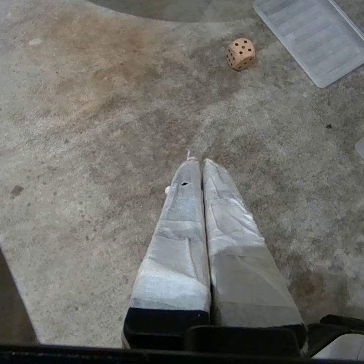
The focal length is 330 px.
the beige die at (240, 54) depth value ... 71.5 cm
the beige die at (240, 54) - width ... 6.2 cm
